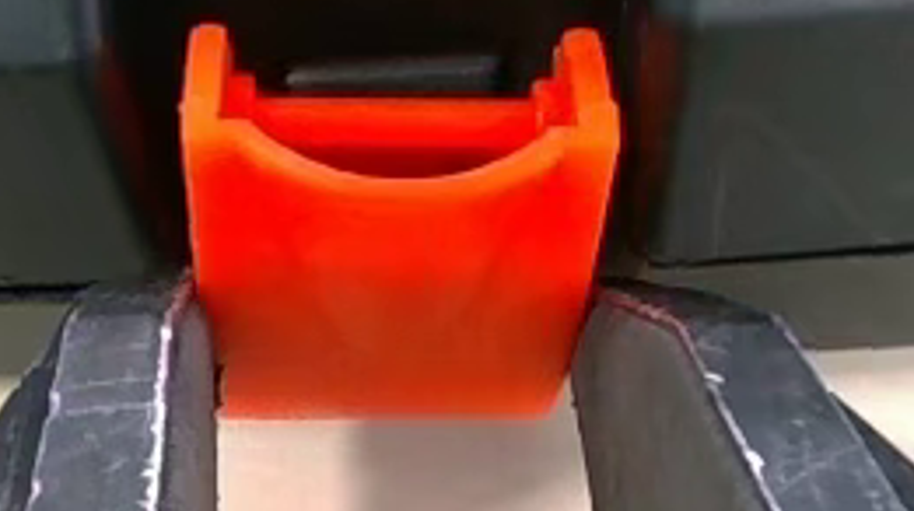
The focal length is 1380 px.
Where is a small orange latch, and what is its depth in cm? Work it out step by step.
Position in the image: (393, 246)
Endpoints: (190, 220), (604, 220)
Size in pixels = 604 - 190 = 414 px
Real size: about 2.9 cm
Distance from the camera = focal length * real size / size in pixels = 1380 * 2.9 / 414 = 9.7 cm
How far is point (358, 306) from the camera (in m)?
0.10
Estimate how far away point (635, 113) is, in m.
0.09
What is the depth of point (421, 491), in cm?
12.9
